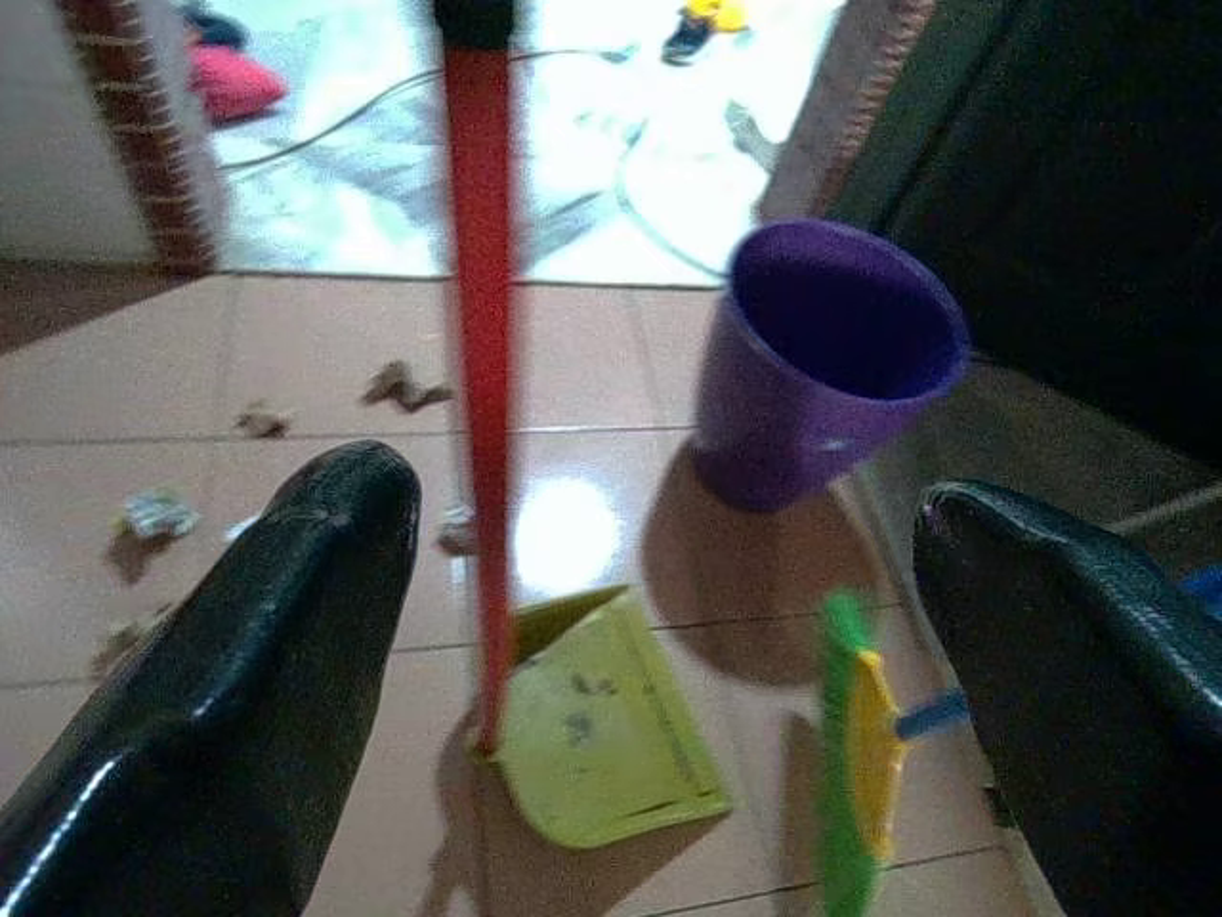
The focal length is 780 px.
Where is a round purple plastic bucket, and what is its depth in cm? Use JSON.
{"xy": [783, 419], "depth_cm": 82.1}
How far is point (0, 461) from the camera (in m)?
0.846
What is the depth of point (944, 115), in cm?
106.1
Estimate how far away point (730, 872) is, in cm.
79.5
